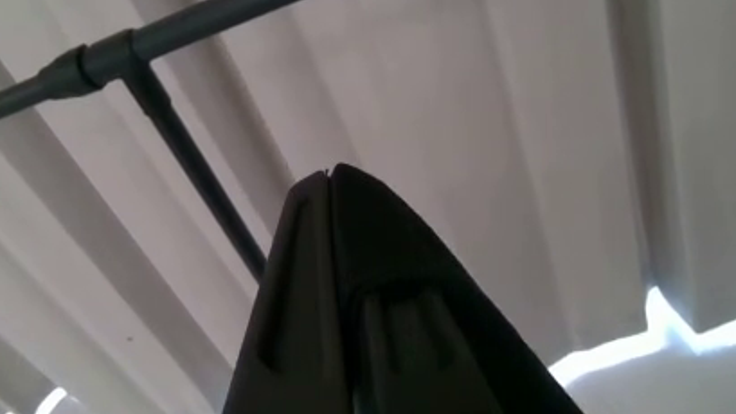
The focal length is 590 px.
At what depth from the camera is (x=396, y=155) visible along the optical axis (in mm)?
959

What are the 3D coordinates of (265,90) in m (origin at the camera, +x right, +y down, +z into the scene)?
(-0.159, -0.177, 0.884)

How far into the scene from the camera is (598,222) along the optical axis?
1.058 metres

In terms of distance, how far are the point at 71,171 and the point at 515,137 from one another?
0.763 m

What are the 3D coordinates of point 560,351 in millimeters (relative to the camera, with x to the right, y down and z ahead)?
(392, 302, 1280)

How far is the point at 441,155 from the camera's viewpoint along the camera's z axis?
959mm

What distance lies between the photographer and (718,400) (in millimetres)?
1201

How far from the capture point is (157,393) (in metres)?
1.371

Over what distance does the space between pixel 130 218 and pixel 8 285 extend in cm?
36.9

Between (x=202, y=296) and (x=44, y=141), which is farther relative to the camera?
(x=202, y=296)

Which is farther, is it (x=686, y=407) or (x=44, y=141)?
(x=686, y=407)

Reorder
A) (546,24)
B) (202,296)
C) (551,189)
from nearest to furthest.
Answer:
(546,24)
(551,189)
(202,296)

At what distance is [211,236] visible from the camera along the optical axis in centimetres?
108.9

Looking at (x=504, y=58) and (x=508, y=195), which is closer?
(x=504, y=58)

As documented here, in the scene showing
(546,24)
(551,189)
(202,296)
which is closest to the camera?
(546,24)

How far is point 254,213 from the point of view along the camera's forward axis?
1.018 meters

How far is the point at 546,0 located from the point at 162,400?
121.1cm

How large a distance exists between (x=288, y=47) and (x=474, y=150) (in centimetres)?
33.2

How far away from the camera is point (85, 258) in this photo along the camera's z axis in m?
1.106

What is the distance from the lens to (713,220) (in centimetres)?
105.6

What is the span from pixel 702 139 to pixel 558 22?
31.3 cm

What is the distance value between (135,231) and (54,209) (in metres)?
0.157

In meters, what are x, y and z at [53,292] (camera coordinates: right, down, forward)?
(-0.662, 0.182, 1.148)
